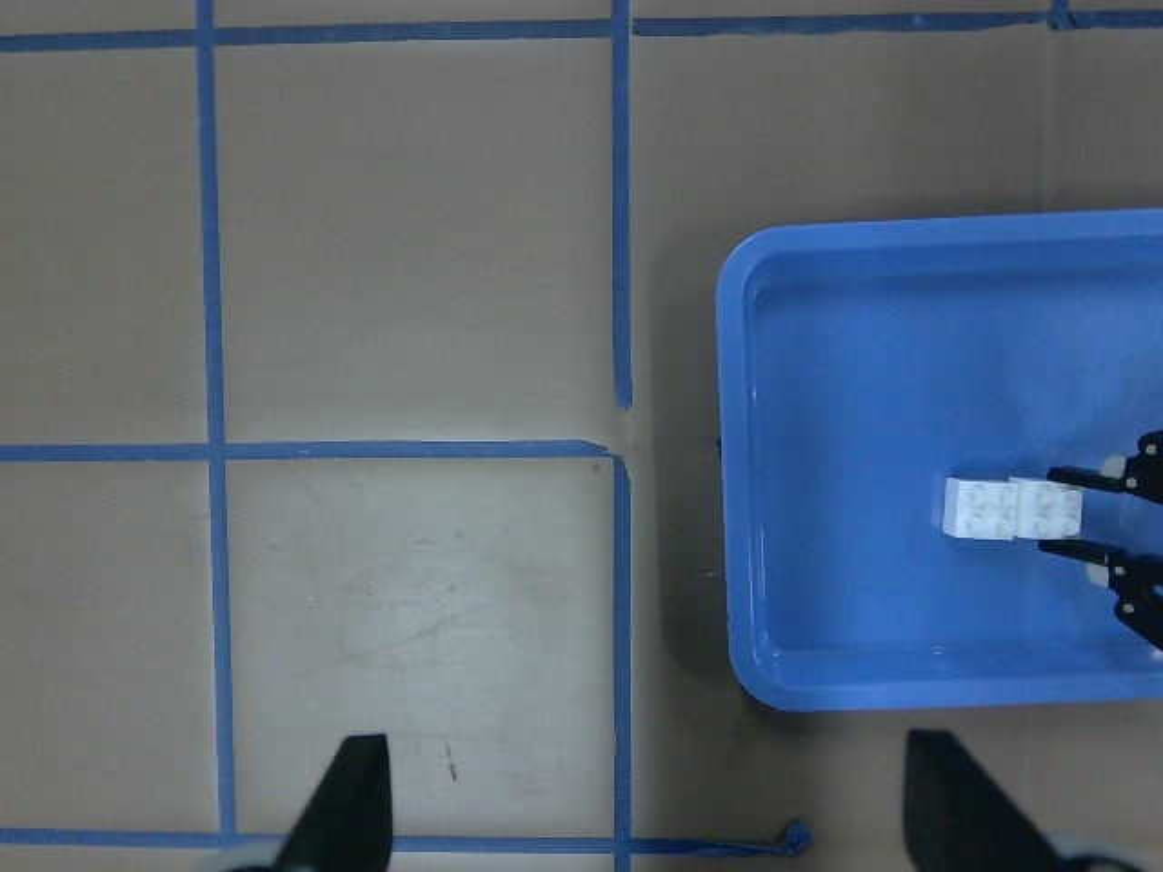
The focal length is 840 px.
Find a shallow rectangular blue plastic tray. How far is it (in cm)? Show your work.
Location: (898, 355)
Endpoints: (938, 220), (955, 704)
Size in the image = √((955 − 938)² + (704 − 220)²) = 484 px
Actual size ≈ 26.4 cm
Depth = focal length × actual size / size in the image = 840 × 26.4 / 484 = 45.8 cm
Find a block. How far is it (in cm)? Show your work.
Location: (978, 507)
Endpoints: (946, 507), (1015, 511)
Size in the image = √((1015 − 946)² + (511 − 507)²) = 69 px
Actual size ≈ 3.6 cm
Depth = focal length × actual size / size in the image = 840 × 3.6 / 69 = 43.8 cm
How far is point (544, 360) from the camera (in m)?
0.492
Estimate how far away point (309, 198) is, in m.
0.491
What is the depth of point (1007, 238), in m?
0.446
